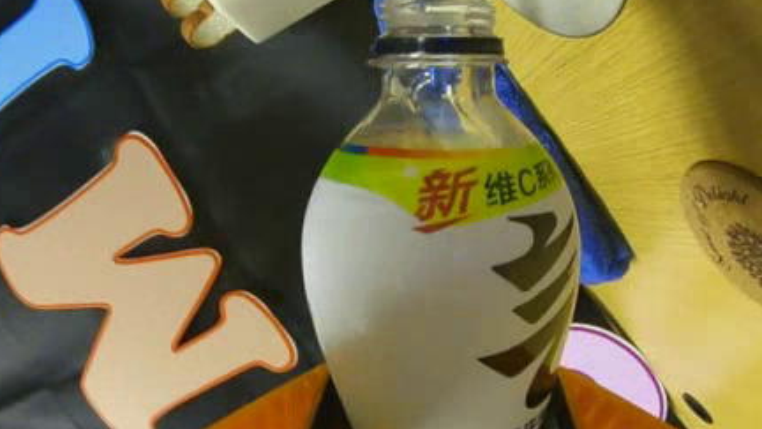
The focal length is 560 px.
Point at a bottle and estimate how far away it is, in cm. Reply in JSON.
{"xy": [441, 225], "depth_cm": 9.4}
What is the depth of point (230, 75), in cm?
63.0
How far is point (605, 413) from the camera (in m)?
0.107
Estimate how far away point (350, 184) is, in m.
0.099
